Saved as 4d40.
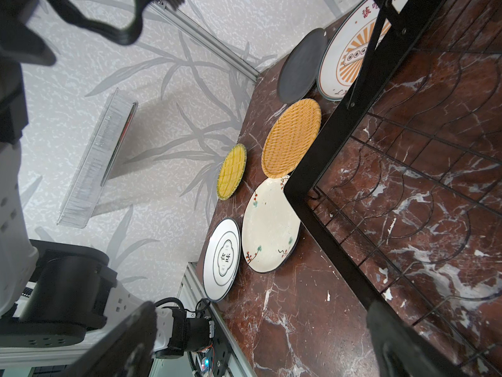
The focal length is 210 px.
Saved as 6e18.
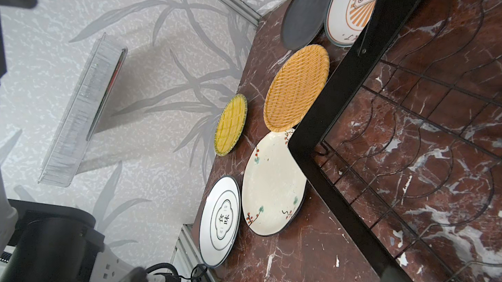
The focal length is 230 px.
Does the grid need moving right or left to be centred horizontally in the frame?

Left

